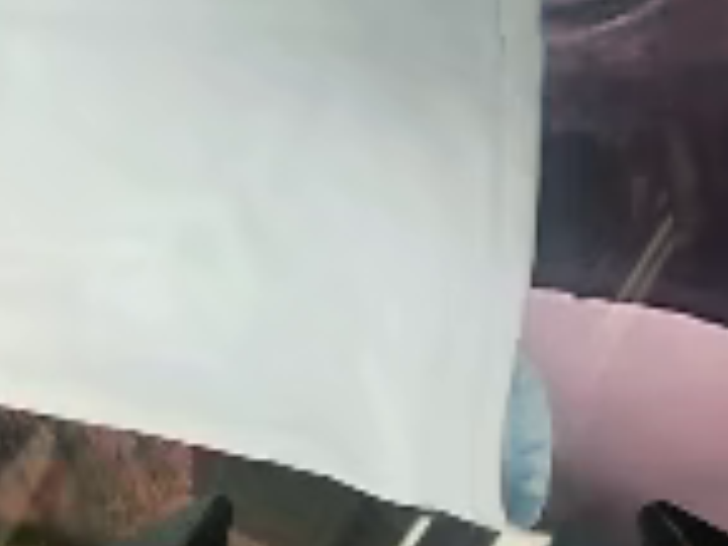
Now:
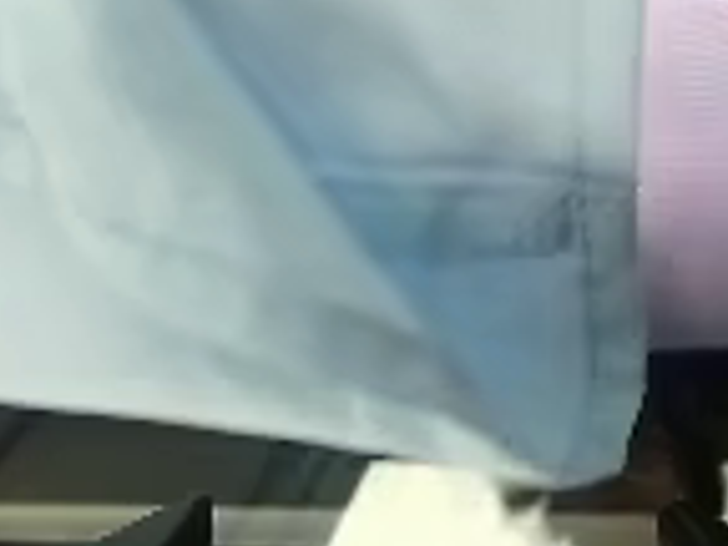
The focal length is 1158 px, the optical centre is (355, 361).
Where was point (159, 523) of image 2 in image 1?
on the gripper
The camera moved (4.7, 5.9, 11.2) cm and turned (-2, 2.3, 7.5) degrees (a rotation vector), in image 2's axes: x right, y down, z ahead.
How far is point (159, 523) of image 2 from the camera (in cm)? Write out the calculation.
Match in image 1: it moves with the camera, so can't triangulate
Estimated depth ~ 15.4 cm
